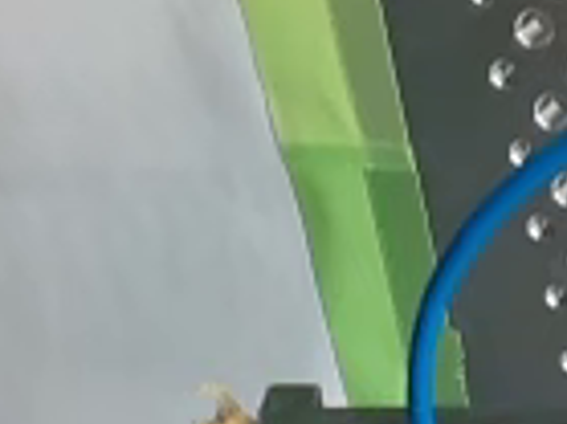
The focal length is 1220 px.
Operator: the depth at the spot at [144, 381]? Tell me briefly.
Robot: 43 centimetres, roughly.
Operator: Given the spot at [120, 381] and the spot at [173, 140], return the one farther from the camera. Answer in a sentence.
Robot: That's the spot at [120, 381].
Operator: Given 15 centimetres, is the spot at [185, 30] nearer the camera than that? True or false?
Robot: False.
Operator: Going by depth from the camera, is the spot at [254, 173] the nearer one relative to the spot at [540, 79]? True or false?
Robot: False.
Operator: How far does the camera sit from the spot at [462, 332]? Answer in a sentence.
Robot: It's about 32 centimetres away.
Operator: I'd like to know the distance between the spot at [173, 140] and the spot at [254, 173]. Tell me briefly.
Robot: Roughly 3 centimetres in a straight line.
